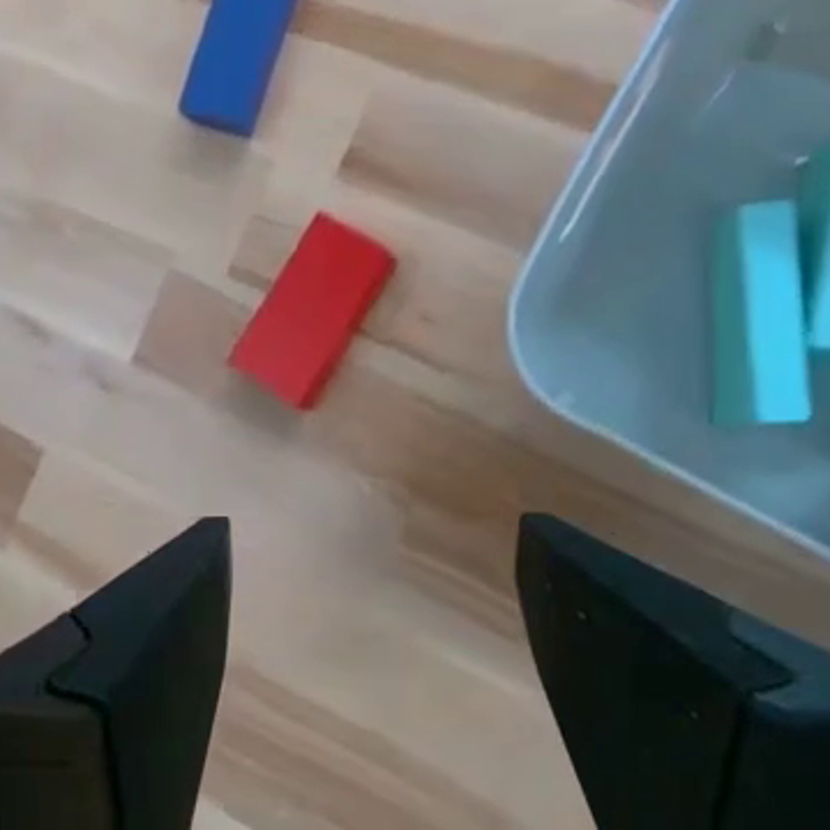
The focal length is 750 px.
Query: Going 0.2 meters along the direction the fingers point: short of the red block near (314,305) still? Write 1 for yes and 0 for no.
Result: 0
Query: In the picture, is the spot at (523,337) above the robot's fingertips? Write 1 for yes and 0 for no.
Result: 1.
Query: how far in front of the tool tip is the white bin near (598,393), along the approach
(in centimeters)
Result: Around 13.6 centimeters forward.
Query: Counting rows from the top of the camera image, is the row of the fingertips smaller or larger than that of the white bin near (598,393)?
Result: The row number is larger for the fingertips.
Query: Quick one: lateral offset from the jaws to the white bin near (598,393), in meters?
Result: That's 0.082 meters to the right.
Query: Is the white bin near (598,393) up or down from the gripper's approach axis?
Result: It's down.
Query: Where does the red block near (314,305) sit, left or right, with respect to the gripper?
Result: Pretty sure it's left.
